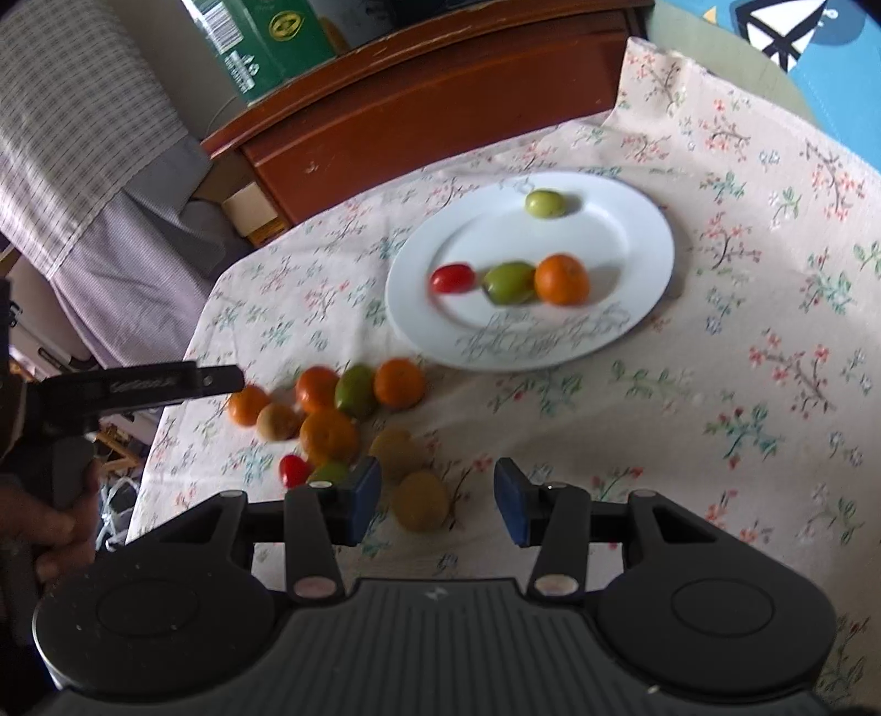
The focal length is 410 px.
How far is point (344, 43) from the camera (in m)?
0.301
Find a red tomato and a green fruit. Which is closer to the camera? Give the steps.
Red tomato: pixel (452, 278), depth ≈ 26.9 cm
Green fruit: pixel (509, 282), depth ≈ 23.7 cm
Compare the depths: 23.7 < 26.9
Closer: green fruit
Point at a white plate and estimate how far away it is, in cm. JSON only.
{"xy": [650, 242], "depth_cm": 22.9}
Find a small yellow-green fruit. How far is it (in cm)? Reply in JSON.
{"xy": [544, 203], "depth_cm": 28.0}
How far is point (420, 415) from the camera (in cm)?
23.3
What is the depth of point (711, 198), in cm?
24.4
